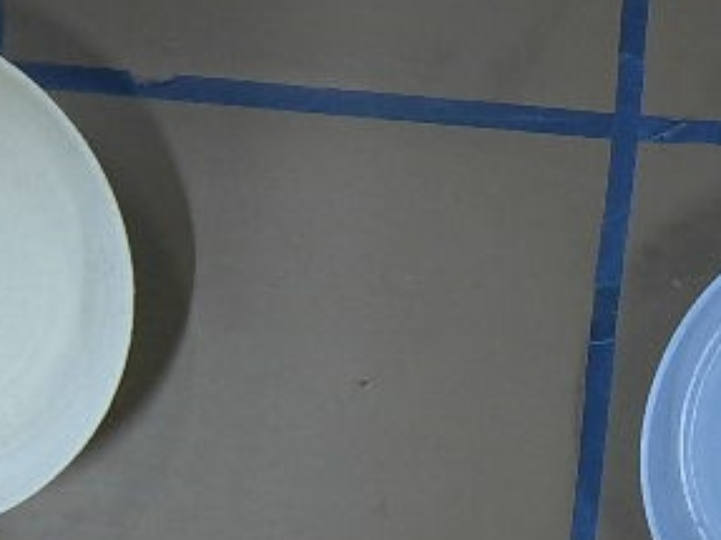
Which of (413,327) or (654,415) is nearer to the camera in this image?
(654,415)

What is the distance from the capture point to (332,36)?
45.8cm

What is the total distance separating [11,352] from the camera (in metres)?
0.49

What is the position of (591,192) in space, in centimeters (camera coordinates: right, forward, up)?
(9.0, 44.8, 3.1)

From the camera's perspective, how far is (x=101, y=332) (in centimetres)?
47.2

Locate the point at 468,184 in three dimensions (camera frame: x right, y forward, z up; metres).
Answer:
(0.042, 0.455, 0.033)

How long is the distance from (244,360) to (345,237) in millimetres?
65

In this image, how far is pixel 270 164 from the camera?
1.530ft

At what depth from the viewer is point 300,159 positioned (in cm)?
46.4

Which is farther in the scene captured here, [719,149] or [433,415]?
[433,415]

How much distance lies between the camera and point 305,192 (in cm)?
46.5

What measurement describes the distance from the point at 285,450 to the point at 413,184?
0.12 meters

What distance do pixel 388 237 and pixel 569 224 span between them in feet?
0.23

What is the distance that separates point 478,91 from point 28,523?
255 millimetres

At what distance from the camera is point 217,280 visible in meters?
0.47

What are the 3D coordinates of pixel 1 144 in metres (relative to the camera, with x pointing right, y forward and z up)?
(-0.135, 0.473, 0.047)

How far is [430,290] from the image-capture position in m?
0.46

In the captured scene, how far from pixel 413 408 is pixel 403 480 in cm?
3.1

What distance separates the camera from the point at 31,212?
477mm

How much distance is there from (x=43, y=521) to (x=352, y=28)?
9.33 inches
